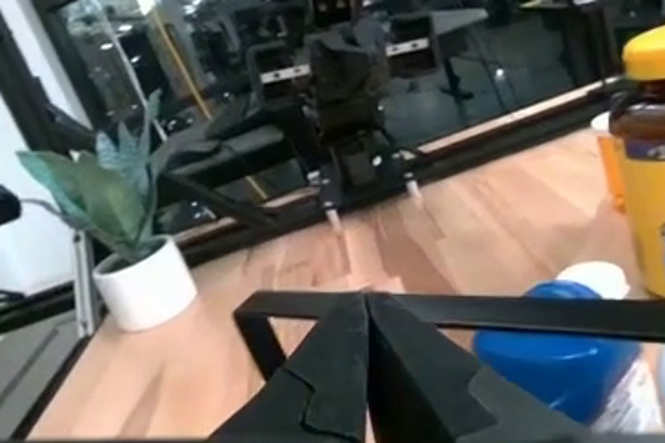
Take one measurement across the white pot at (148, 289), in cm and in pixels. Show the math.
Actual size ≈ 9.3 cm
Edge pixels: (108, 304), (186, 265)
Size in pixels = √((186 - 108)² + (304 - 265)²) = 87 px
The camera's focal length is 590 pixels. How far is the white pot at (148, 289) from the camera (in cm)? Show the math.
Depth = focal length × actual size / size in pixels = 590 × 9.3 / 87 = 63.1 cm
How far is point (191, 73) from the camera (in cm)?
352.2
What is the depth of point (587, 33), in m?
2.49
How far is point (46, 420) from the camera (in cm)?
52.6
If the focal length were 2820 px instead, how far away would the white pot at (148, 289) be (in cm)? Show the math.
Depth = focal length × actual size / size in pixels = 2820 × 9.3 / 87 = 301.4 cm
